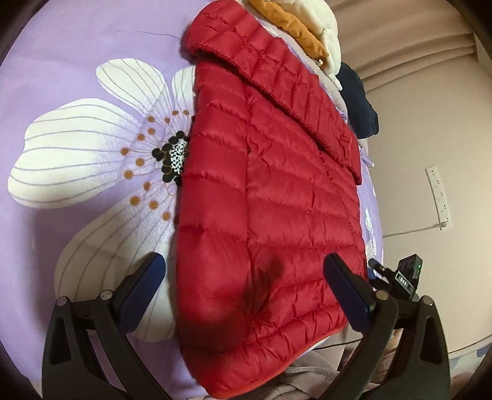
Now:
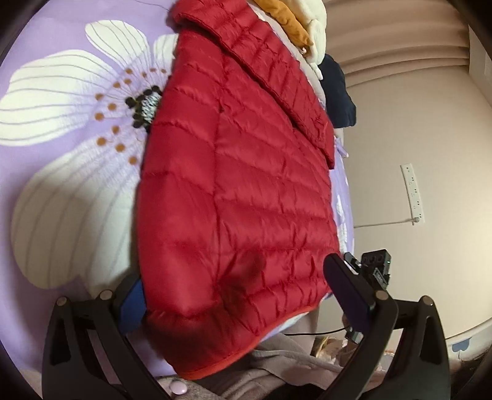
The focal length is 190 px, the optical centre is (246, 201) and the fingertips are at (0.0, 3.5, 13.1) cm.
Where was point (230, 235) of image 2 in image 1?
[263, 277]
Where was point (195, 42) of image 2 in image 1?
[214, 76]
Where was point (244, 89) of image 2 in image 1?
[269, 121]
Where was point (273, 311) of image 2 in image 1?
[302, 338]
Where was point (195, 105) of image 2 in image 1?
[223, 150]
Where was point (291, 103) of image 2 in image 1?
[316, 126]
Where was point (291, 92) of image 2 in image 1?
[315, 115]
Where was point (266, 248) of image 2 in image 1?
[298, 282]
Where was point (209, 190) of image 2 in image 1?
[243, 238]
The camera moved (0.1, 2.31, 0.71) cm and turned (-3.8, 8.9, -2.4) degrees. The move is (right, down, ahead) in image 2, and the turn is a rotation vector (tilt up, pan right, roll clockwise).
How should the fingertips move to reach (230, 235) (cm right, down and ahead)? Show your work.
Match in image 1: (263, 277)
Lens distortion: too large to triangulate
Depth ≈ 11.8 cm
Right of the camera = (x − centre x) × depth ÷ focal length = (230 − 246) × 11.8 ÷ 190 = -1.0 cm
Down from the camera = (y − centre y) × depth ÷ focal length = (235 − 201) × 11.8 ÷ 190 = 2.1 cm
From the fingertips = (right, down, depth) − fingertips = (-1.0, 2.1, 11.8) − (0.0, 3.5, 13.1) = (-1.0, -1.4, -1.3) cm
Would closing now pinch that exact spot? maybe
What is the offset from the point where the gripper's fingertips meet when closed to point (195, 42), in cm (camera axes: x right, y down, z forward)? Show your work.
Match in image 1: (214, 76)
Lens distortion: too large to triangulate
Depth ≈ 13.6 cm
Right of the camera ≈ -5.2 cm
Down from the camera ≈ -16.1 cm
From the fingertips = (right, down, depth) − fingertips = (-5.2, -16.1, 13.6) − (0.0, 3.5, 13.1) = (-5.2, -19.6, 0.5) cm
Would closing now pinch that exact spot? no
